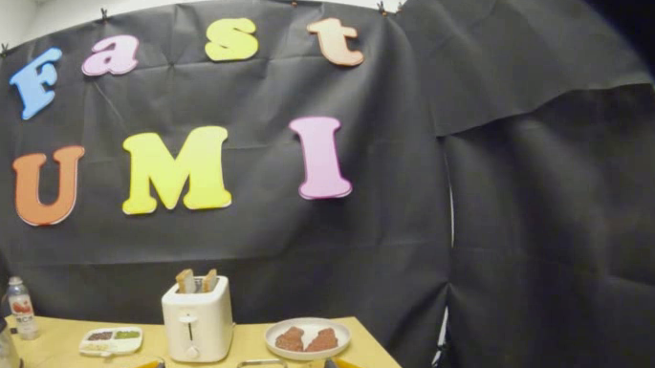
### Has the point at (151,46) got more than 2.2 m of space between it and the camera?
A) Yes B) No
B

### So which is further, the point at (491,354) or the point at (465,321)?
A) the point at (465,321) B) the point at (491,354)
A

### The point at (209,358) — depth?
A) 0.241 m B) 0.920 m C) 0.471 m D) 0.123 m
C

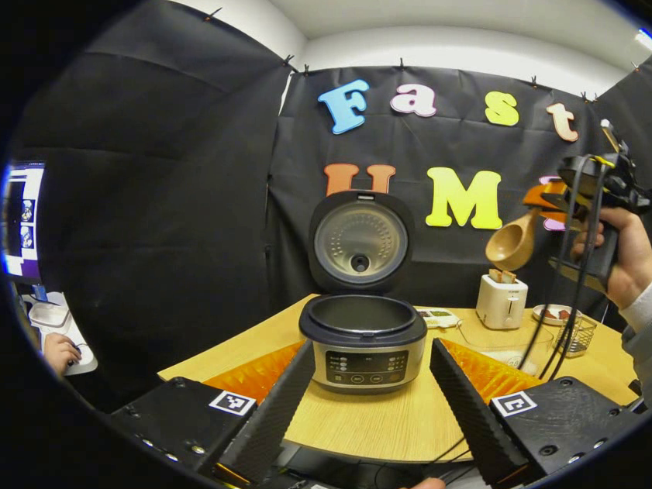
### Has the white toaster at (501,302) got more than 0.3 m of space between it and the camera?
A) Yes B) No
A

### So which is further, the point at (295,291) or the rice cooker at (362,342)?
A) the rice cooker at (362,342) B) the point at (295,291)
B

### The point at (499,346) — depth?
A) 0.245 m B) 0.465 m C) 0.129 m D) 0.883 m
B

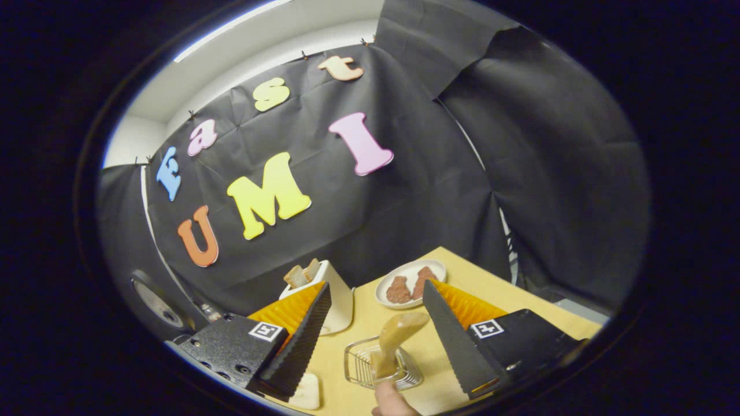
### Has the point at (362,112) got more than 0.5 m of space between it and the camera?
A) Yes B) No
A

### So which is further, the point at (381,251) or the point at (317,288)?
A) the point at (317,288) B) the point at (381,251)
B

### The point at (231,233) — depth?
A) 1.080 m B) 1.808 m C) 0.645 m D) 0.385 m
C

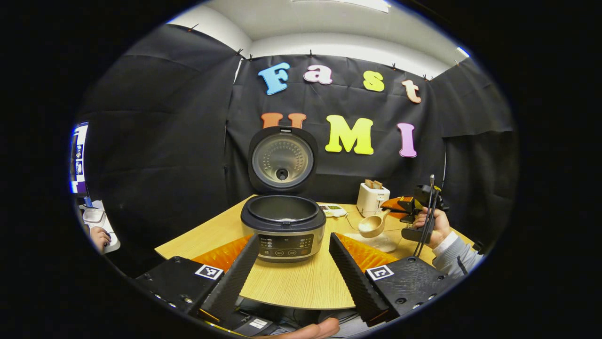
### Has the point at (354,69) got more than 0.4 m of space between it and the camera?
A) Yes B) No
A

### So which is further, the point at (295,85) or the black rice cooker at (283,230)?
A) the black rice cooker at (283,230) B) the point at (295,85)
B

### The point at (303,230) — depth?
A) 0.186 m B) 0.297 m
B

